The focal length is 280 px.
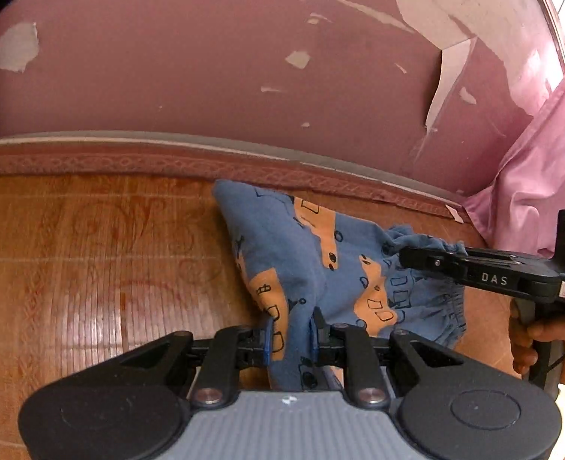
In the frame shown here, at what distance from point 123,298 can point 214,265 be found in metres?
0.076

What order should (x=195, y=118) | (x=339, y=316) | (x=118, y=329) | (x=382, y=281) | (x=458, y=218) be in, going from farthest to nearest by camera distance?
(x=458, y=218)
(x=195, y=118)
(x=382, y=281)
(x=339, y=316)
(x=118, y=329)

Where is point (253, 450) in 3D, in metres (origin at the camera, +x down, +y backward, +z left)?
(0.042, -0.041, 0.006)

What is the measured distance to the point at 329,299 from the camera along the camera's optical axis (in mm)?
193

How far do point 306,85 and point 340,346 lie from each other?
11.87 inches

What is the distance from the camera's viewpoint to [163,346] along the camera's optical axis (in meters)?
0.081

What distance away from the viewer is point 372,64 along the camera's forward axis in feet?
0.987

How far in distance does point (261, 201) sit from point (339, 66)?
218 millimetres

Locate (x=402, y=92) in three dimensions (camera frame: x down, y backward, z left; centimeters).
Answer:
(-20.3, -34.5, -17.3)

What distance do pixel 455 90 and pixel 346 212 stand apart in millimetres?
302

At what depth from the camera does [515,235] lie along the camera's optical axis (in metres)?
0.391

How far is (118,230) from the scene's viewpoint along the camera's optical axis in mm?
192

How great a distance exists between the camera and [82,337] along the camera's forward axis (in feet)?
0.427

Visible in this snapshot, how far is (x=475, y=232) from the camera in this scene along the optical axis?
21.06 inches

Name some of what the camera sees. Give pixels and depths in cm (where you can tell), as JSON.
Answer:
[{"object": "pink curtain", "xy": [531, 166]}, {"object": "glossy bamboo mat", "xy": [99, 269], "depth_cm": 16.5}]

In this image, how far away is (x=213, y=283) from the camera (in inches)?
7.87

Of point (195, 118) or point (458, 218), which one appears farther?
point (458, 218)

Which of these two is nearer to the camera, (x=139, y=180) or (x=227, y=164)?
(x=139, y=180)
